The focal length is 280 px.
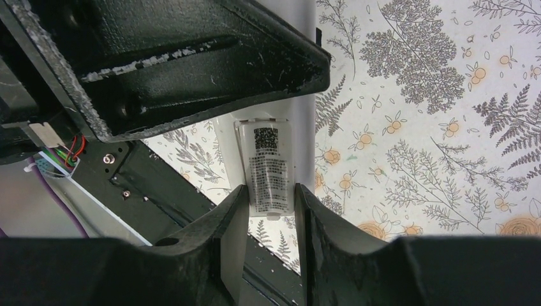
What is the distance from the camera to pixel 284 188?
144 mm

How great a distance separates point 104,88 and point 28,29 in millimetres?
22

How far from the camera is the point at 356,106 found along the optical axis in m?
0.314

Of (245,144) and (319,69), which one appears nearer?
(319,69)

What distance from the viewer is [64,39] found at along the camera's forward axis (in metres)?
0.076

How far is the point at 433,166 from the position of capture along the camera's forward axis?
318 millimetres

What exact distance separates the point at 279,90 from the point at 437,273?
0.260 feet

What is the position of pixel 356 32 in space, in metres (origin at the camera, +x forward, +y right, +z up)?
(0.295, 0.090, 0.132)

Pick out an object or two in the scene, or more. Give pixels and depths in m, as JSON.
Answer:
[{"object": "printed label", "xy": [268, 160], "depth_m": 0.136}]

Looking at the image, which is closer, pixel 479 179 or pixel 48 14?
pixel 48 14

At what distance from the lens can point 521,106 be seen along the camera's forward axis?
0.944ft

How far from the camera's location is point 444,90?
0.296 m

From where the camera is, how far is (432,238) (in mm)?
34

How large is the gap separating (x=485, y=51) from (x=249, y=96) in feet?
0.992

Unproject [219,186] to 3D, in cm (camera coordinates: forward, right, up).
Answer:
(36.8, -7.1, -4.0)

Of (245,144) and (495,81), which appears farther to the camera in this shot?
(495,81)

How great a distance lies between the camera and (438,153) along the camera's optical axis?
313mm

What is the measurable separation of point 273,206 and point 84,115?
0.312ft
